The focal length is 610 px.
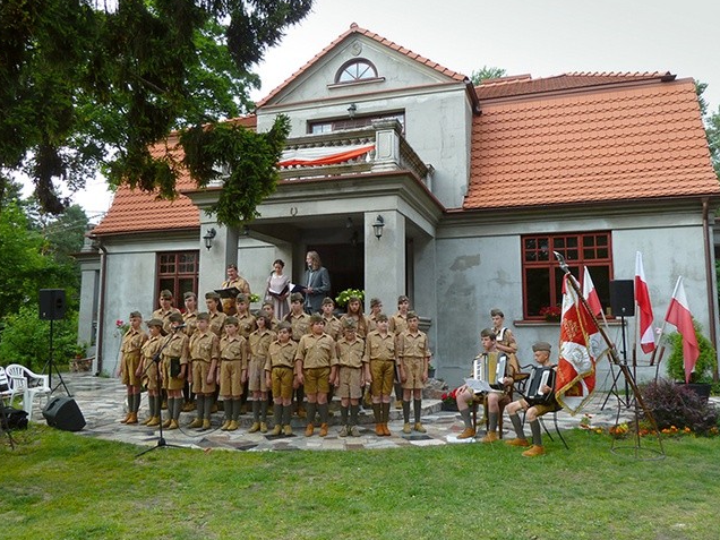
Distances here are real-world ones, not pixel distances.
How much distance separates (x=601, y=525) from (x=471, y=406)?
3.61 metres

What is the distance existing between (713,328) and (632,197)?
3207 mm

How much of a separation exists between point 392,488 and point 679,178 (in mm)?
10791

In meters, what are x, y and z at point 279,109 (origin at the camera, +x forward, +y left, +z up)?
(16.85, 2.25, 4.48)

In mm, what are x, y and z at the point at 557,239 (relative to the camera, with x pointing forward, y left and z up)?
(14229, -4631, 719)

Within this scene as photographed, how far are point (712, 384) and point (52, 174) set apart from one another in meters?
14.7

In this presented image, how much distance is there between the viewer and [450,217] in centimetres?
1483

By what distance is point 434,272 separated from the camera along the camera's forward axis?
14696mm

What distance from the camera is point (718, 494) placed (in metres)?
5.87

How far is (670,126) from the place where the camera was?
48.2ft

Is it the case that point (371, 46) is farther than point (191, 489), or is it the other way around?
point (371, 46)

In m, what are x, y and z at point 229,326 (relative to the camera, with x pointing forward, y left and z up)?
(9.20, 1.98, -0.85)

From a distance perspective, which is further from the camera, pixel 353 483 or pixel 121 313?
pixel 121 313

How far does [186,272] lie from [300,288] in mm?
7574

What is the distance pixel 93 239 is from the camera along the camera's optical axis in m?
18.6

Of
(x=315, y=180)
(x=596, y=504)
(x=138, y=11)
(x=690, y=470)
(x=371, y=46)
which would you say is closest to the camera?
(x=596, y=504)

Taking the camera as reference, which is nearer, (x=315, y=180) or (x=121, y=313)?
(x=315, y=180)

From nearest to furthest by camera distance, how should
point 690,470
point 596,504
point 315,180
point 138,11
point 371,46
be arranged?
point 596,504 < point 690,470 < point 138,11 < point 315,180 < point 371,46

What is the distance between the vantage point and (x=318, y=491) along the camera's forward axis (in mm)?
5946

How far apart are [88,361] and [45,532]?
16.0m

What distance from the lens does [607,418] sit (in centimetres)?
991

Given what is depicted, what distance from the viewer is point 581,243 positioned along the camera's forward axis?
550 inches

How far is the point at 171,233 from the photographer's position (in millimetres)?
17273
